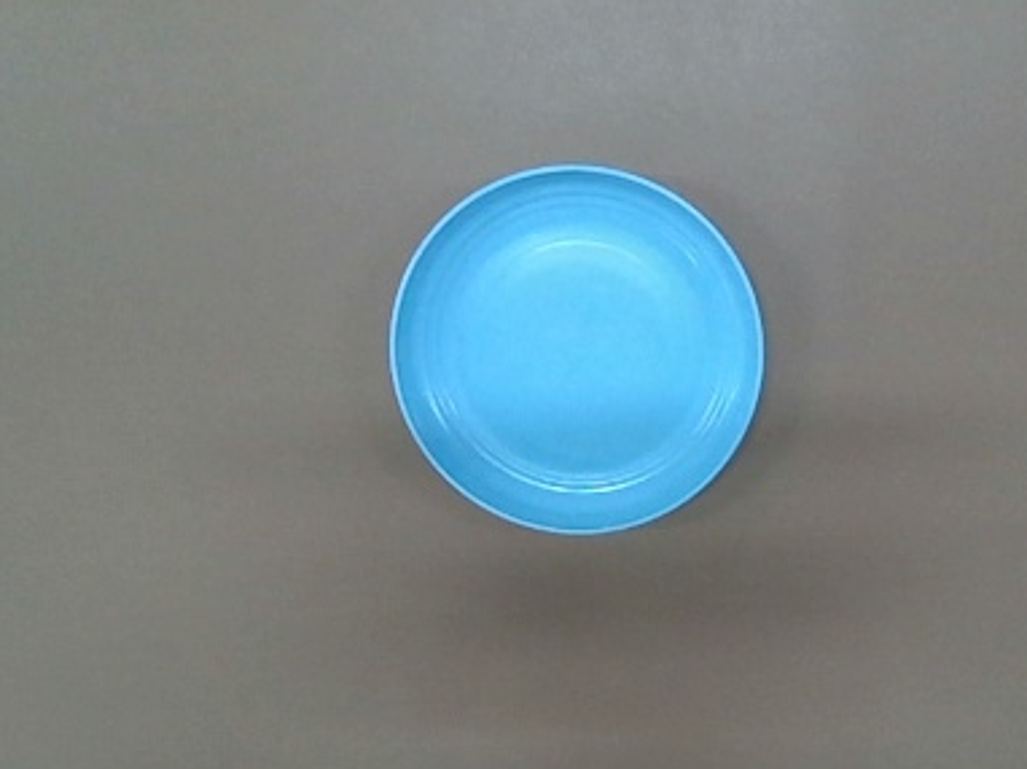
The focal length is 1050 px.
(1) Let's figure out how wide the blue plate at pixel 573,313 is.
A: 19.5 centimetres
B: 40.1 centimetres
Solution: A
